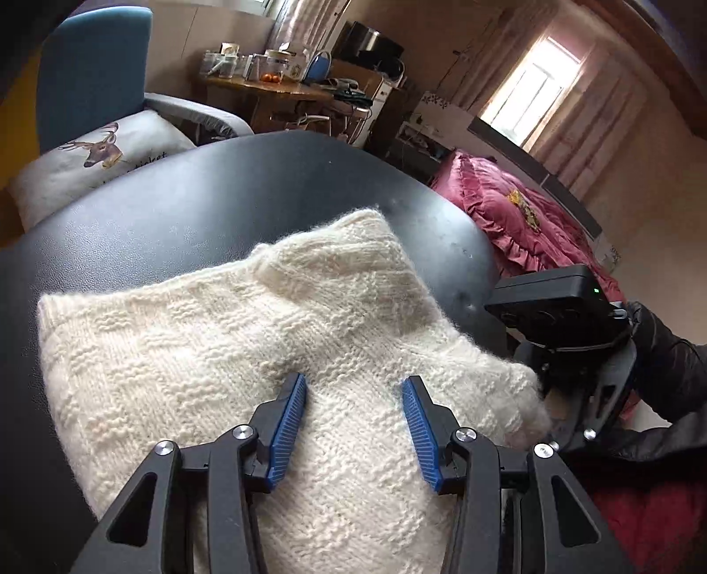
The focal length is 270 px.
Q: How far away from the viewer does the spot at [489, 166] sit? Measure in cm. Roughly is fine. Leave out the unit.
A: 169
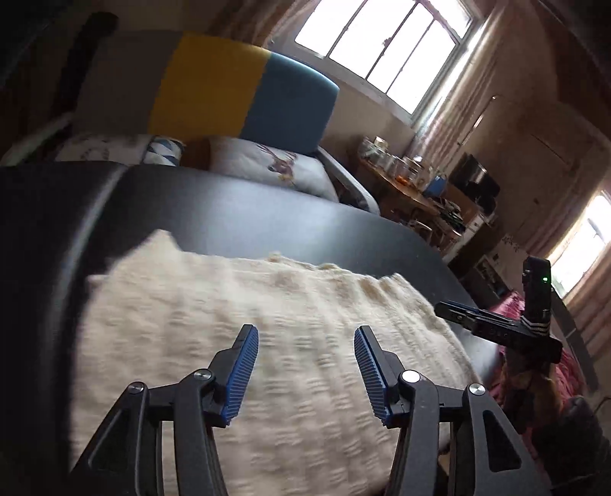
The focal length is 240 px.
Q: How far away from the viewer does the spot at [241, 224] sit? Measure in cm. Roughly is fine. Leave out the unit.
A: 35
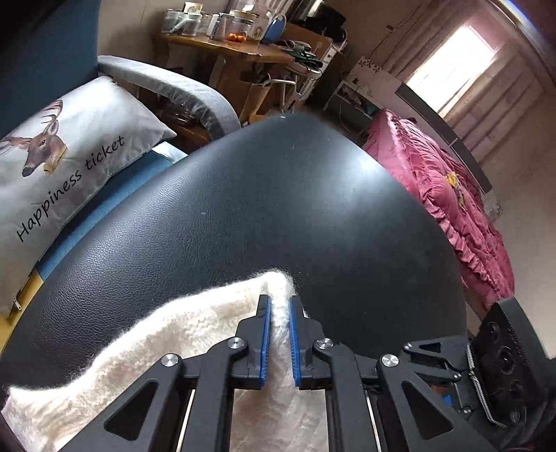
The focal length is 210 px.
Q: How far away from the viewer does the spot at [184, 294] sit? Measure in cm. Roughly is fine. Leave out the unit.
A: 13
